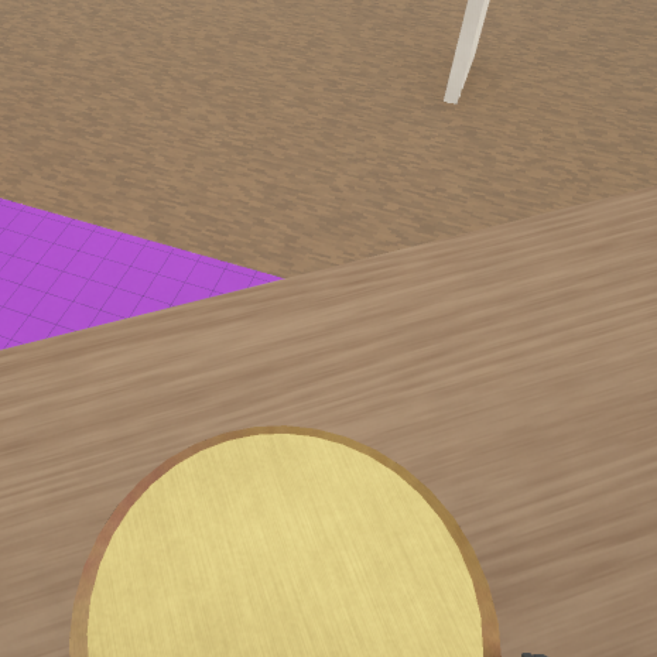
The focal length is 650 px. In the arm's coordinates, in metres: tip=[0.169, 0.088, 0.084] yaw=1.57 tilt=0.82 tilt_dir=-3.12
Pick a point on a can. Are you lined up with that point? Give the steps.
Can: pixel (283, 570)
Going straight down, the gripper lands at: (197, 654)
Error right in the picture: about 0.015 m
Error up in the picture: about 0.013 m
Picture right, in the arm's axes = (cos(yaw), sin(yaw)) = (cos(1.57), sin(1.57)) = (0.001, 1.000)
Picture up, in the arm's axes = (-sin(yaw), cos(yaw)) = (-1.000, 0.001)
Move = error right * picture right + error up * picture up = 0.015 * (0.001, 1.000) + 0.013 * (-1.000, 0.001) = (-0.013, 0.015) m
Target = tip + move = (0.169, 0.088) + (-0.013, 0.015) = (0.156, 0.103) m
Length of the move = sqrt((-0.013)^2 + 0.015^2) = 0.01985 m
Lined up (within 0.02 m)? 0.01985 < 0.02, so yes
